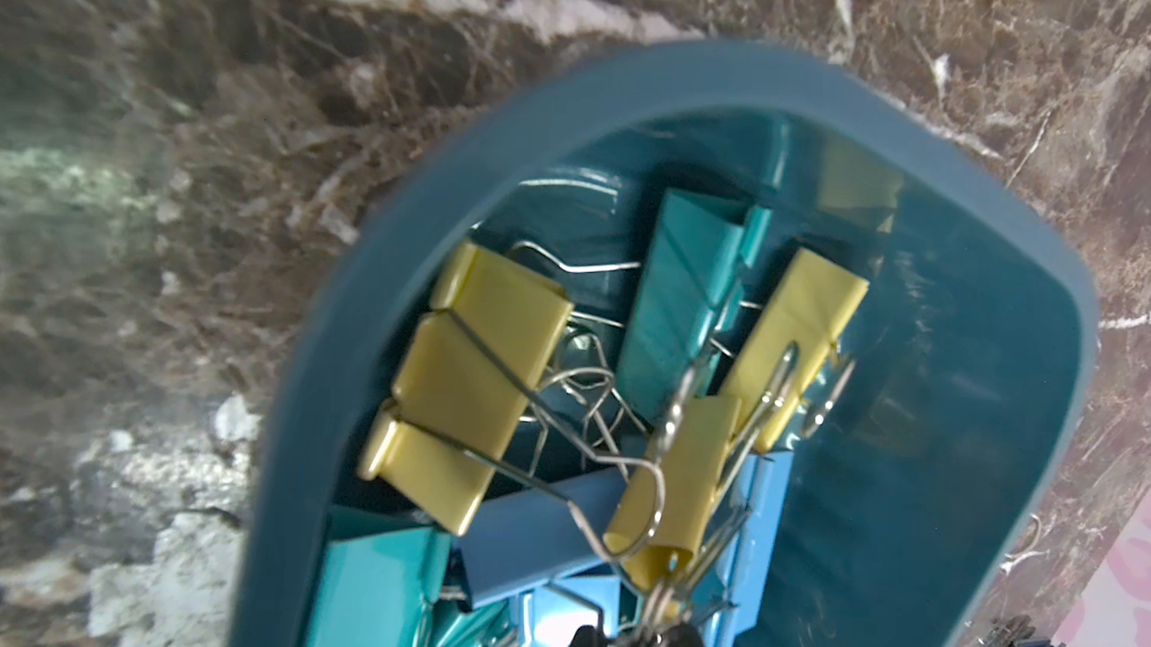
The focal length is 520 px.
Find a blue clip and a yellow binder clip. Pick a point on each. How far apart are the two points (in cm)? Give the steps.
Blue clip: at (708, 234), depth ≈ 11.2 cm
Yellow binder clip: at (490, 331), depth ≈ 10.2 cm
Gap in the image plane ≈ 4.8 cm
Depth gap = 11.2 − 10.2 = 1.0 cm
Straight-line distance = √(gap in the image plane² + depth gap²) = √(4.8² + 1.0²) = 4.9 cm
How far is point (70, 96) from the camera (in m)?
0.077
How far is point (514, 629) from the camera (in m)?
0.126
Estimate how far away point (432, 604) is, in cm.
11.5
